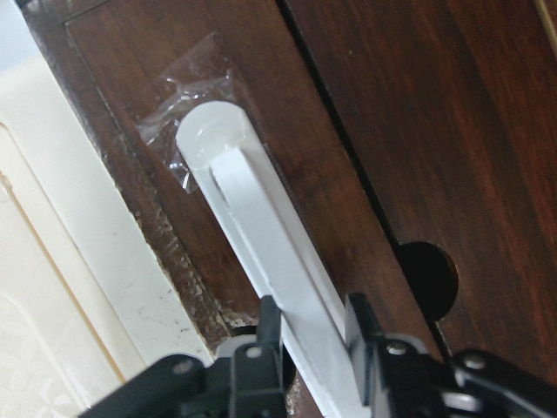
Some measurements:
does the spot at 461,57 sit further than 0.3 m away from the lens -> no
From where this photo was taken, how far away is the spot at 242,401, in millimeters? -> 81 mm
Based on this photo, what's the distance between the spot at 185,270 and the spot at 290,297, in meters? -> 0.050 m
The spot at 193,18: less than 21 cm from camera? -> yes
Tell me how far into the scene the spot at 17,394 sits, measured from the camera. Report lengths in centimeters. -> 17.2 cm
